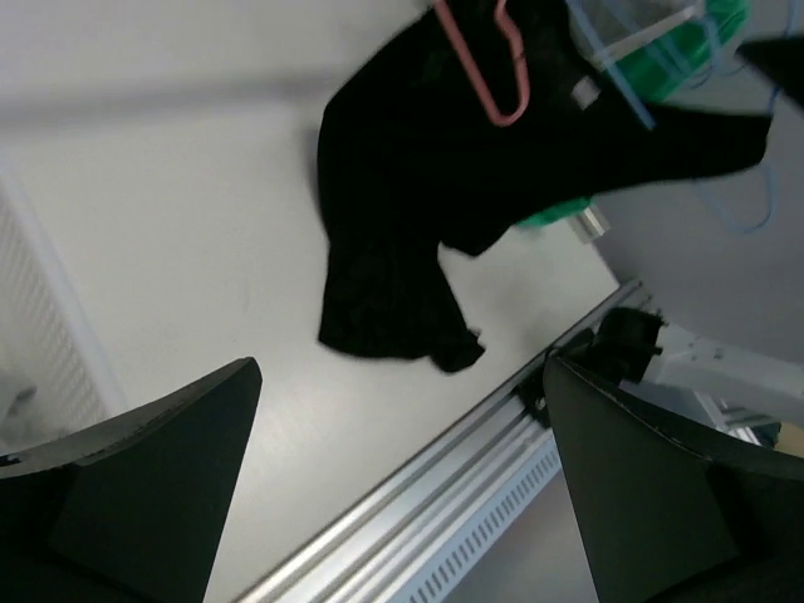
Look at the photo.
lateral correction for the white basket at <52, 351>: Left.
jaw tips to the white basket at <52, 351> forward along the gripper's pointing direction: 12.9 cm.
